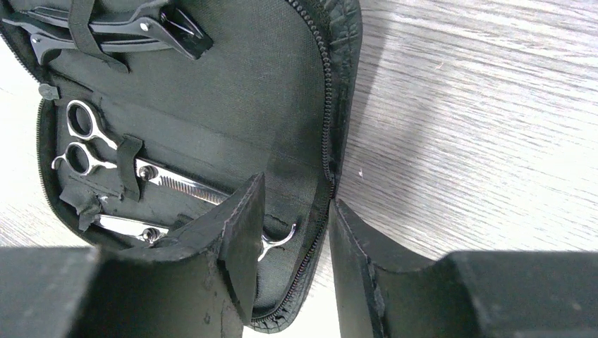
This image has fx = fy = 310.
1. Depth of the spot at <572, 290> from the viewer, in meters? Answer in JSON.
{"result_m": 0.03}
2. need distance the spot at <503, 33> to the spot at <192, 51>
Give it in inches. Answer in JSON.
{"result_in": 5}
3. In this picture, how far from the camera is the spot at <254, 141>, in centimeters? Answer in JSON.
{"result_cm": 15}
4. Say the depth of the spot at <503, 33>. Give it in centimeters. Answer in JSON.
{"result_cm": 11}
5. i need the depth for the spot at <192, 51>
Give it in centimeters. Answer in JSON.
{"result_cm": 15}
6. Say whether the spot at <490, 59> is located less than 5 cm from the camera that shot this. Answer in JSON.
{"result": false}
